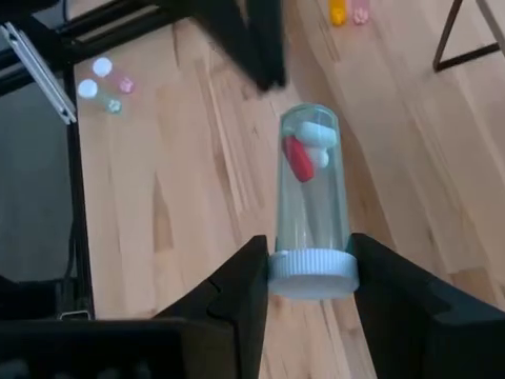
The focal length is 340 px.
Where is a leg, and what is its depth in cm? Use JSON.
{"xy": [440, 64], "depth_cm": 41.8}
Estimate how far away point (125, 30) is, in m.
0.539
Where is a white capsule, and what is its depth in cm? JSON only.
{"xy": [314, 135], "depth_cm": 10.6}
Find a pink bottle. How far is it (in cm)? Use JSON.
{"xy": [103, 68], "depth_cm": 47.6}
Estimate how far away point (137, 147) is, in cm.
50.0
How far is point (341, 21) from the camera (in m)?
0.460
